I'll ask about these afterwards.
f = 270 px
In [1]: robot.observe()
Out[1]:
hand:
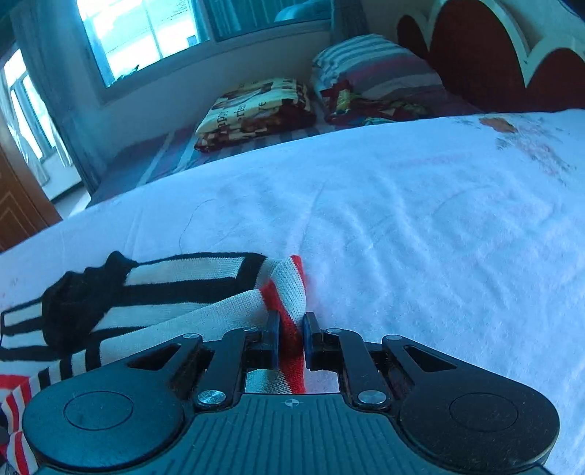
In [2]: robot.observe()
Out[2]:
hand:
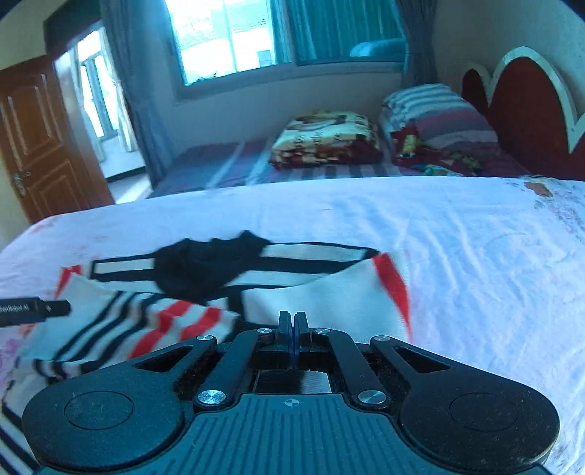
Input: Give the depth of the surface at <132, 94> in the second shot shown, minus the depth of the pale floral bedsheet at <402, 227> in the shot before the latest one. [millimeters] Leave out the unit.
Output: 1225
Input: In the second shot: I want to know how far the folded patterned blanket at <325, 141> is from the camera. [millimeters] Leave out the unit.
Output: 1114
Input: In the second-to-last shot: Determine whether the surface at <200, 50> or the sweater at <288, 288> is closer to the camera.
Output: sweater at <288, 288>
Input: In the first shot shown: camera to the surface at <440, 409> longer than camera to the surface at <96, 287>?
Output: Nope
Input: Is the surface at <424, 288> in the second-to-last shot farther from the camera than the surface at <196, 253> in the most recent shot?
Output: Nope
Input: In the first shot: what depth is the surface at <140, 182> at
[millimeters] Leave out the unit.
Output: 1067
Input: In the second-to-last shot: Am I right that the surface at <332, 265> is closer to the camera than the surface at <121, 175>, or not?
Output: Yep
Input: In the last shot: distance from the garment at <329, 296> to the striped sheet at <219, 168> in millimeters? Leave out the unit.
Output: 1321
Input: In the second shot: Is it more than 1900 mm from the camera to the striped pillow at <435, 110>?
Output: Nope
